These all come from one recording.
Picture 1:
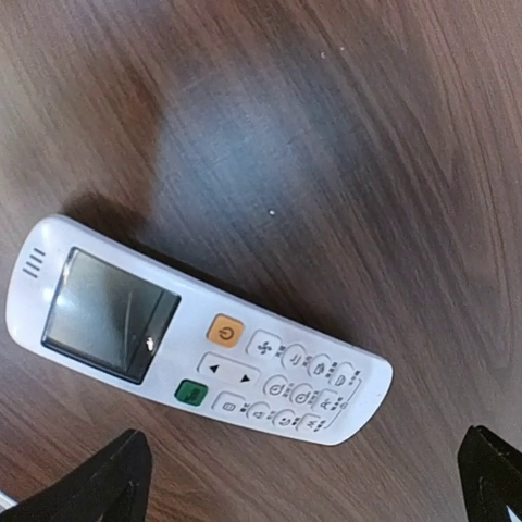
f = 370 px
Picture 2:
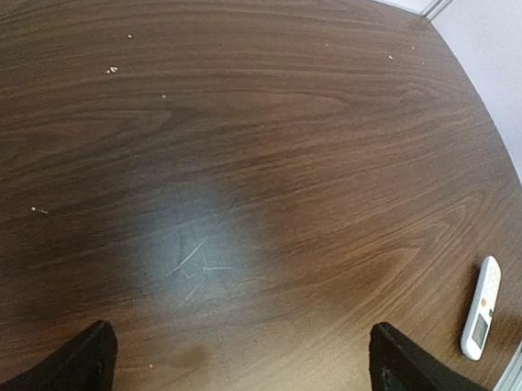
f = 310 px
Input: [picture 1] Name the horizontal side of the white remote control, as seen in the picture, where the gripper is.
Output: right
